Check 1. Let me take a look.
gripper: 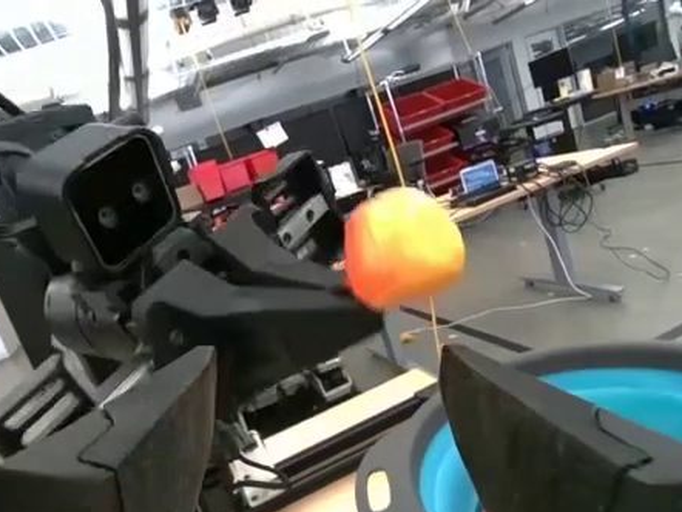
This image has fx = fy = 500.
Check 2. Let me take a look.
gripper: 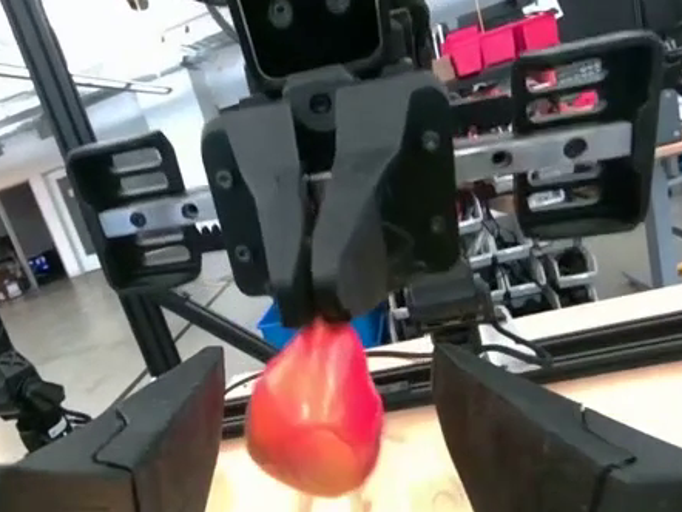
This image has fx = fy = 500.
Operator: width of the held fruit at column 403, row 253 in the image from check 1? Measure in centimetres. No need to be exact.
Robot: Roughly 3 centimetres.
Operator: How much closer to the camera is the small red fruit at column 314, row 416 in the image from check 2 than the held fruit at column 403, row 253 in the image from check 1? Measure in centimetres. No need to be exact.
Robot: 4 centimetres.
